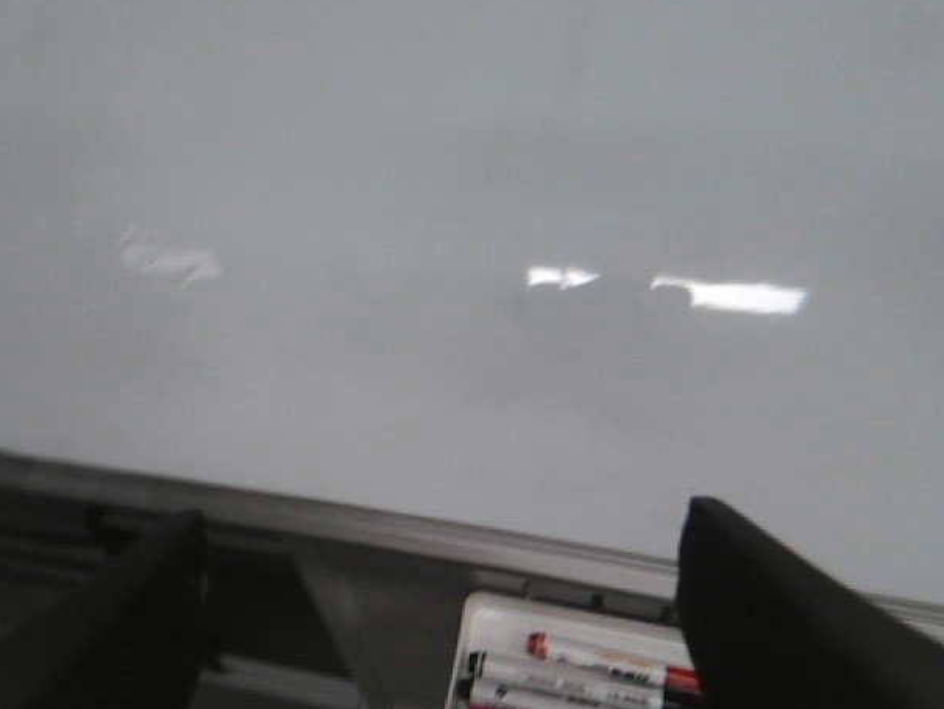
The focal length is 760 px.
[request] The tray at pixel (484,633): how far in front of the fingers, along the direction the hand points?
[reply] 27.8 centimeters
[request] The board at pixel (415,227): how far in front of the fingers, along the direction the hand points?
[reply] 23.0 centimeters
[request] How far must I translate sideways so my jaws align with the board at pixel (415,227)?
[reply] 1.3 centimeters left
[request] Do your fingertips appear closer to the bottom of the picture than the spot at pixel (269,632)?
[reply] no
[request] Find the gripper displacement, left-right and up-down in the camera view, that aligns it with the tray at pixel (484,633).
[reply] 2.4 centimeters right / 25.4 centimeters down
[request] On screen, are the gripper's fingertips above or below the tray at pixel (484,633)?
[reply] above
